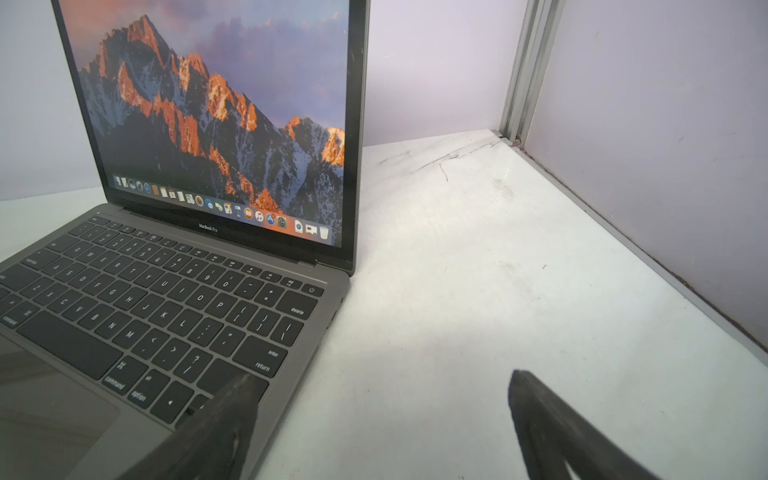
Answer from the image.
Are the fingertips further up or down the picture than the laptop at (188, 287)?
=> down
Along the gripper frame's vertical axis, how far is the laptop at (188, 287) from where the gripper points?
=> down 0.039 m
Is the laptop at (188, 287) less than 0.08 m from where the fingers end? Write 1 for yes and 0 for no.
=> 0
